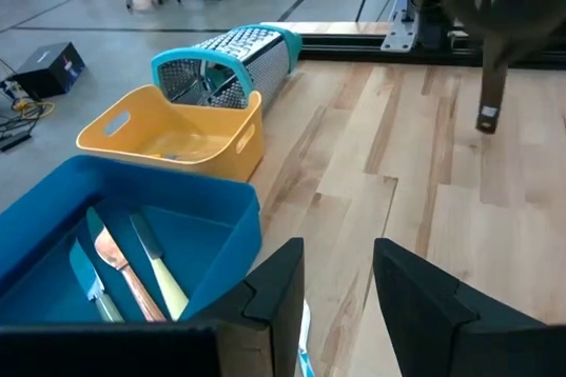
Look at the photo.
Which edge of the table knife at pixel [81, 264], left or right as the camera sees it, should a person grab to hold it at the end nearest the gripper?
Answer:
right
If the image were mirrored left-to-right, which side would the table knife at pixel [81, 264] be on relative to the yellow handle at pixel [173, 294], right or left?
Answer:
right
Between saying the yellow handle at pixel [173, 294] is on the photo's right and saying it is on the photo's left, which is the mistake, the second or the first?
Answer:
the first
